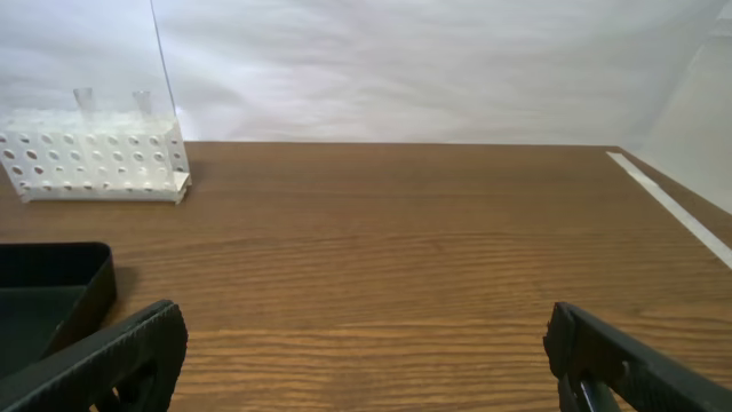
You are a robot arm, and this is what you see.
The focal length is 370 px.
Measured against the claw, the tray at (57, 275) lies left.
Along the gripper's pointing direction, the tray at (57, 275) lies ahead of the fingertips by 5.8 in.
